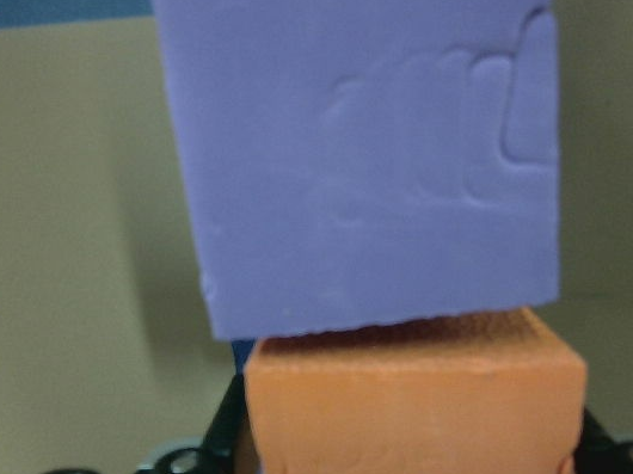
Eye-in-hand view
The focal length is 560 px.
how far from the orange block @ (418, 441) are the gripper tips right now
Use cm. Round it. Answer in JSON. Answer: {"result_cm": 6}
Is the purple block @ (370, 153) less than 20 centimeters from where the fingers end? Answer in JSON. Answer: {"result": true}
